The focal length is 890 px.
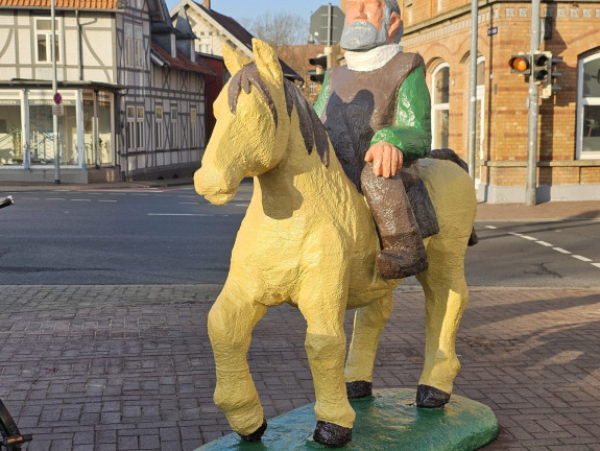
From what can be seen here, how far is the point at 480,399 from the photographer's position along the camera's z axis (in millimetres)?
6028

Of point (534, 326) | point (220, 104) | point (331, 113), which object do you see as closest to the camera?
point (220, 104)

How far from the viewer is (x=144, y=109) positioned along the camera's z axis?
38321 millimetres

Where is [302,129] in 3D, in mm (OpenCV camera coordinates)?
(10, -437, 4087)

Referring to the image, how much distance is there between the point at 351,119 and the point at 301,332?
3779 millimetres

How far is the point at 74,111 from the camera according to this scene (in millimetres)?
33796

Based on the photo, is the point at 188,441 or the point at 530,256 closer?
the point at 188,441

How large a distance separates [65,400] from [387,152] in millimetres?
3024

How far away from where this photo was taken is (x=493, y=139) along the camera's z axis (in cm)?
2212

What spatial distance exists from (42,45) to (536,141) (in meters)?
20.5

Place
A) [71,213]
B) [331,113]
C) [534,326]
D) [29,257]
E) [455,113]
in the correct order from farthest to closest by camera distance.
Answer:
[455,113], [71,213], [29,257], [534,326], [331,113]

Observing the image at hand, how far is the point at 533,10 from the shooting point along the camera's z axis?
20214 millimetres

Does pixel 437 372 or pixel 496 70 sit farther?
pixel 496 70

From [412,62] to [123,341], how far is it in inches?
163

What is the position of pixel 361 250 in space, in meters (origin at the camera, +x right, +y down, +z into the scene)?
(0.31, 0.12, 4.42)

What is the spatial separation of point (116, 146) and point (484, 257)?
24250 millimetres

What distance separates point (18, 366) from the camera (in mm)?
6789

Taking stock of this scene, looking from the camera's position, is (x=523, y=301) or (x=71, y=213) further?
(x=71, y=213)

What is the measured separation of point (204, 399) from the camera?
5966mm

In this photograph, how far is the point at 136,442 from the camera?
5125 millimetres

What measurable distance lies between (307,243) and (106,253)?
9602 mm

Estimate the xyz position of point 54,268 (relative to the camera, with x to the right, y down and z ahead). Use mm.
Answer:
(-3257, 577, 11909)

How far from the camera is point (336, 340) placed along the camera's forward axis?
4.29 m
